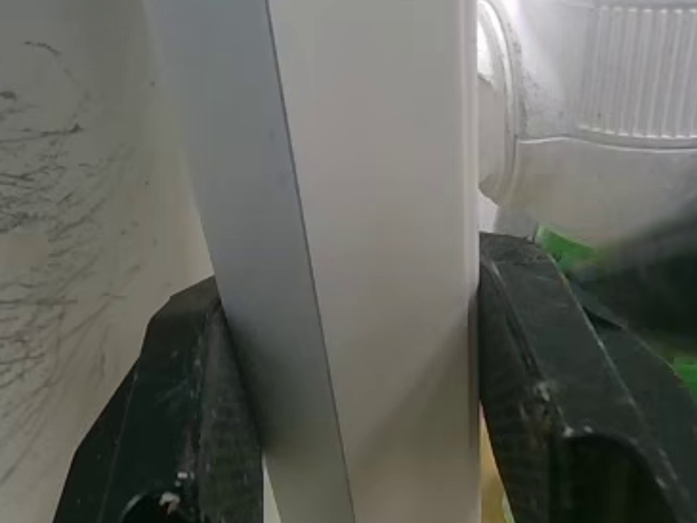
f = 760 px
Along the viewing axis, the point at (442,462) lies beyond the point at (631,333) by 21 mm.
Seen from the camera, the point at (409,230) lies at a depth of 74 mm.
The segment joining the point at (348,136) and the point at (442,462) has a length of 45 mm.
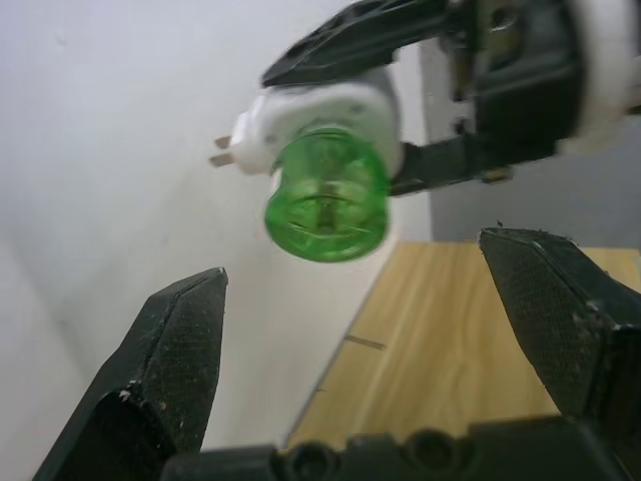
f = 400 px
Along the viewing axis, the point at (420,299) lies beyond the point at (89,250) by 299 mm.
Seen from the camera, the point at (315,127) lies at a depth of 137 mm.
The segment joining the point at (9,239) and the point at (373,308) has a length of 372 mm.
